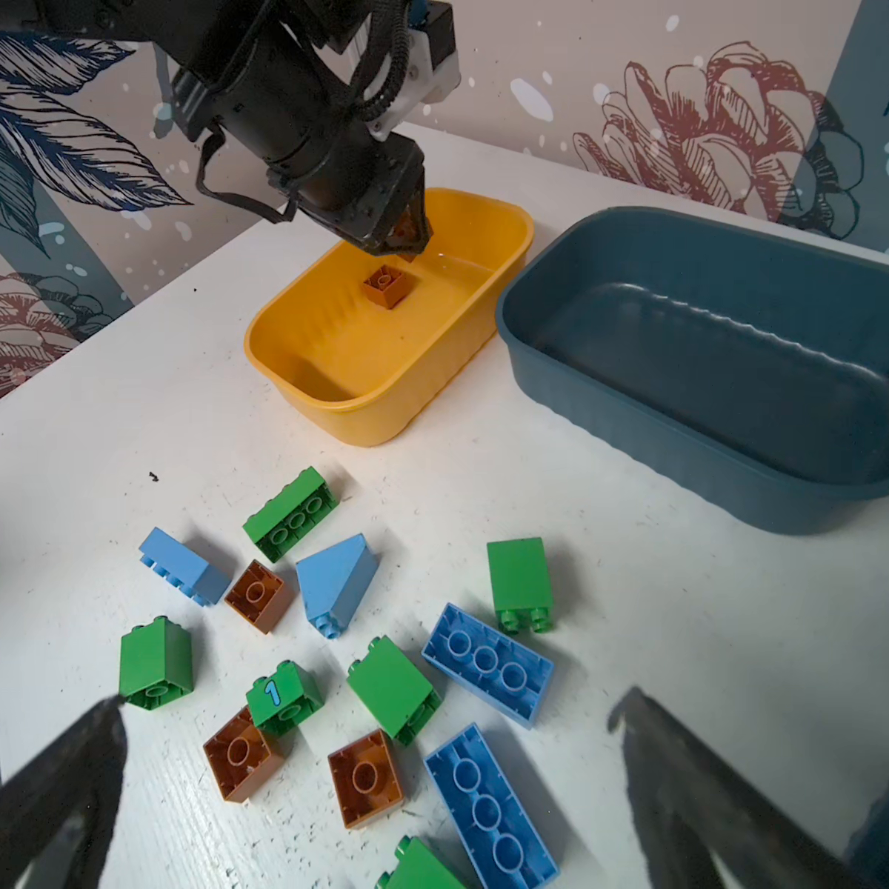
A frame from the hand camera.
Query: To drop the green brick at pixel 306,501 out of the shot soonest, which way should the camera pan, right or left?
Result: right
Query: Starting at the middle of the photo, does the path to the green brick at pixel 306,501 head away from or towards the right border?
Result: away from
